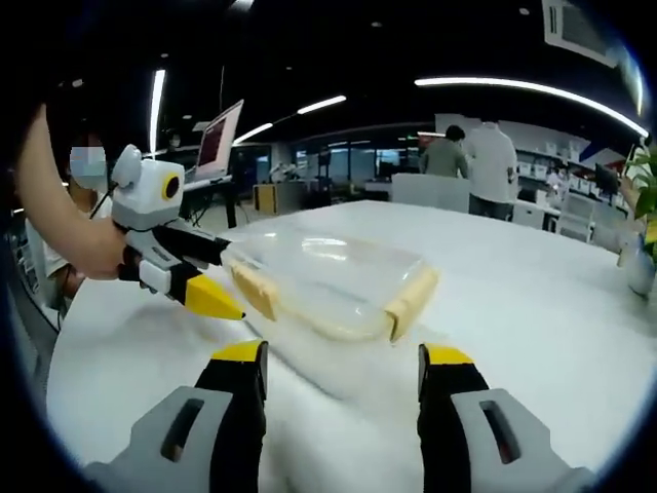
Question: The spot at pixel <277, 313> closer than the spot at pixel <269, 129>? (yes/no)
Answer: Yes

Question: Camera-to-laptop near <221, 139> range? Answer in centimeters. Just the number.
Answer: 56.7

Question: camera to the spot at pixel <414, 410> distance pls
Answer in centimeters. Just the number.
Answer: 10.5

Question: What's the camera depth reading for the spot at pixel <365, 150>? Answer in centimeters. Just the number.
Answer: 481.8

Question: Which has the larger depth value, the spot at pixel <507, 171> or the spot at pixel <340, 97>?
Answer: spot at pixel <340, 97>

